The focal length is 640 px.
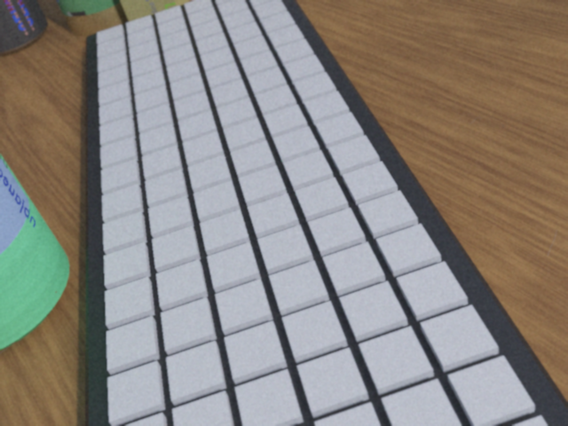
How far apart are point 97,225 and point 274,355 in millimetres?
108

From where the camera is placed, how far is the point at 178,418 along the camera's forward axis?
183mm

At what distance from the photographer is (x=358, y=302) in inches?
7.83

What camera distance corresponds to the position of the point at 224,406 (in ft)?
0.60

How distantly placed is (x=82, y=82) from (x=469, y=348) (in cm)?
30.1

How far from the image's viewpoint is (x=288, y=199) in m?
0.24

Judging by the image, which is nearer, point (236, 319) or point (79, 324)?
point (236, 319)

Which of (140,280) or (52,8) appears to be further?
(52,8)

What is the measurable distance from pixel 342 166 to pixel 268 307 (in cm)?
7.0

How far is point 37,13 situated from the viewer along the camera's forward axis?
45.2cm

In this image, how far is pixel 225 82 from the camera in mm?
319

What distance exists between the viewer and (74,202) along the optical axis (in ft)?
0.99

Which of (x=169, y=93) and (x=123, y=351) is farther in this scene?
(x=169, y=93)

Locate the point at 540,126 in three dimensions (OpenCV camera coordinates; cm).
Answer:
(10.6, -3.6, 26.6)

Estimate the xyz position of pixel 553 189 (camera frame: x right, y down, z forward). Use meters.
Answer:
(0.099, -0.009, 0.238)

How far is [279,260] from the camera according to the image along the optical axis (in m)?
0.22

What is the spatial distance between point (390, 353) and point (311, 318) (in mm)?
28
